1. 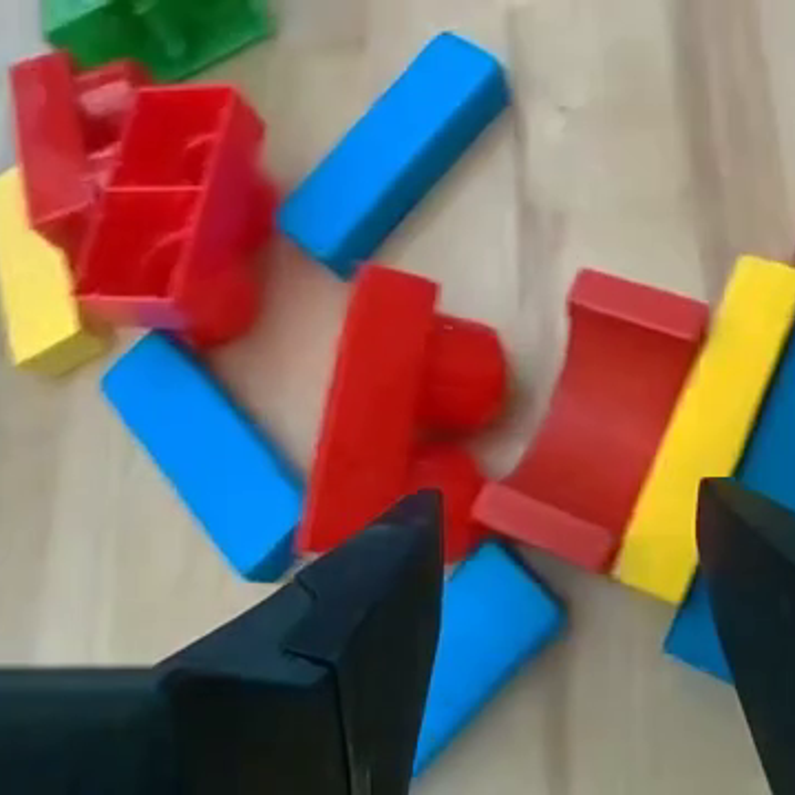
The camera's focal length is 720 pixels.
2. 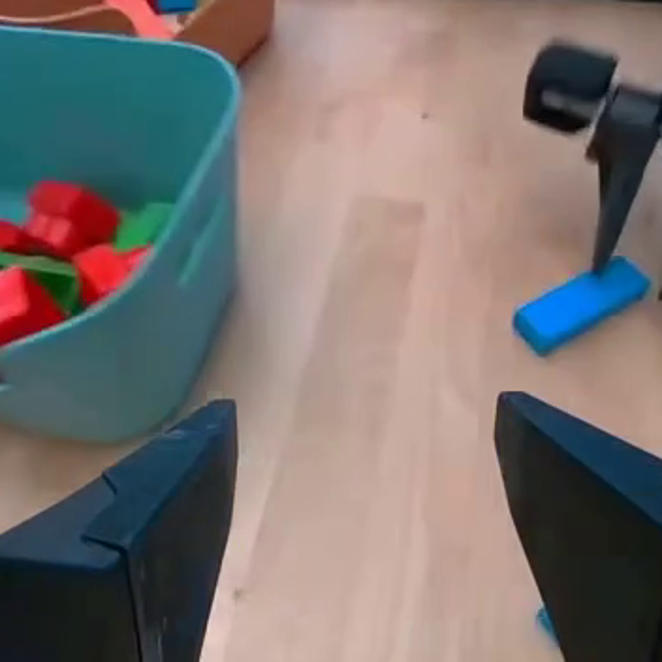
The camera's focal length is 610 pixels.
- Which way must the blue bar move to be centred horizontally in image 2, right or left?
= left
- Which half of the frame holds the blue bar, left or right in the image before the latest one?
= left
